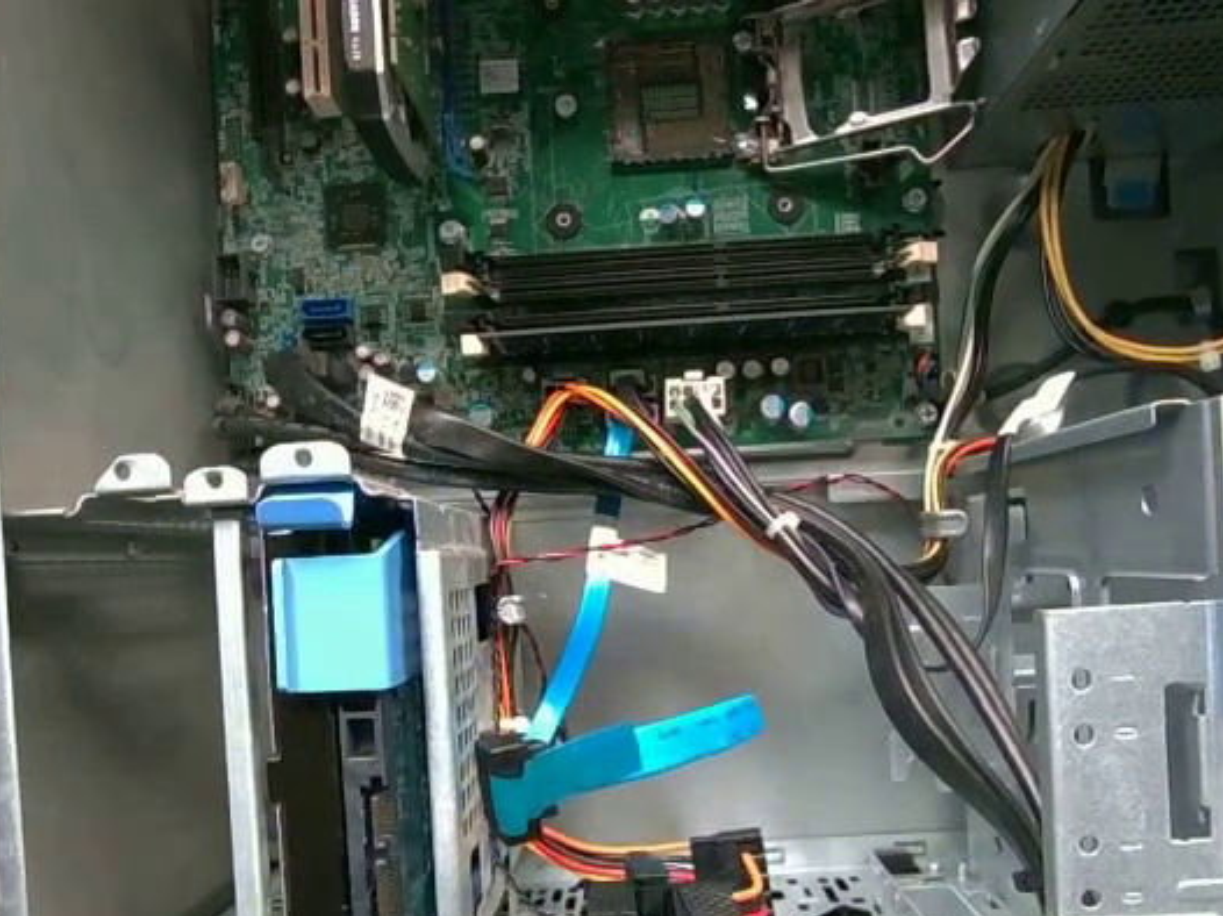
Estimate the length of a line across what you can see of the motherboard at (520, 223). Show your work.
Physical size ≈ 24.2 cm
Endpoints: (224, 223), (935, 223)
Apparent size = 935 − 224 = 711 px
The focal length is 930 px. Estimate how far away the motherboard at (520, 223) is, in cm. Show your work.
Depth = focal length × physical size / apparent size = 930 × 24.2 / 711 = 31.7 cm
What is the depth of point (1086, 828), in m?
0.17
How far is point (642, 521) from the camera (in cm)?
28.5
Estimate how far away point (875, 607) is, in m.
0.23
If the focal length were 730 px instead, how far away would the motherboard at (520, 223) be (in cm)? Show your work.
Depth = focal length × physical size / apparent size = 730 × 24.2 / 711 = 24.8 cm
